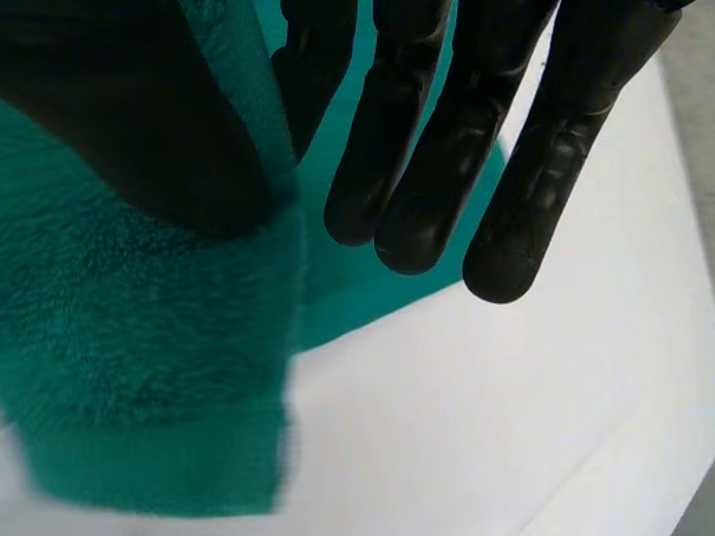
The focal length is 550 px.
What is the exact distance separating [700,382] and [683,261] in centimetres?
12.6

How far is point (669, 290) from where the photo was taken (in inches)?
21.09

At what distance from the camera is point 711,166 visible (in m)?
0.610

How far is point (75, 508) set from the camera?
0.550 feet

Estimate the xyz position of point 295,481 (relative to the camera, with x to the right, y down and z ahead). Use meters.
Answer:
(-0.026, 0.089, 0.223)

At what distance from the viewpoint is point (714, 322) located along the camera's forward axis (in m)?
0.619

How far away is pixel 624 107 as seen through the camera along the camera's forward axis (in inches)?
20.80

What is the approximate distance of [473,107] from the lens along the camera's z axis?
0.401ft

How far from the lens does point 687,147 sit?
620mm

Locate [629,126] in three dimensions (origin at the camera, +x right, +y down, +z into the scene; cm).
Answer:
(25.6, -13.3, 52.8)

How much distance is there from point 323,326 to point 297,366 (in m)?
0.022

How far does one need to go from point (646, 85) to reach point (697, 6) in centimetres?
9.5

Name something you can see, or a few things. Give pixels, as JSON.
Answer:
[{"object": "towel", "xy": [143, 376]}]

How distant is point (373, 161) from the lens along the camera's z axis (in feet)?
0.439
